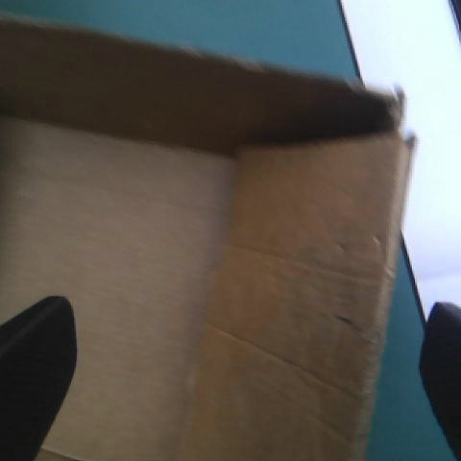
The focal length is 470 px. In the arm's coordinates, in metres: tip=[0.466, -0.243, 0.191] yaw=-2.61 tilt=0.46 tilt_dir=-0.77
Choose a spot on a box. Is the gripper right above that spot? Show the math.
Box: pixel (208, 202)
Spot straight below the gripper: (279, 286)
Offset right in the picture ≈ -0.041 m
Offset up in the picture ≈ 0.046 m
Picture right, in the arm's axes = (cos(yaw), sin(yaw)) = (cos(-2.61), sin(-2.61)) = (-0.862, -0.507)
Picture up, in the arm's axes = (-sin(yaw), cos(yaw)) = (0.507, -0.862)
Move = offset right · picture right + offset up · picture up = -0.041 · (-0.862, -0.507) + 0.046 · (0.507, -0.862) = (0.059, -0.019) m
Target = tip + move = (0.466, -0.243) + (0.059, -0.019) = (0.525, -0.262) m
Length of the move = √(0.059² + (-0.019)²) = 0.062 m
Lined up (within 0.02 m)? 0.062 ≥ 0.02, so no
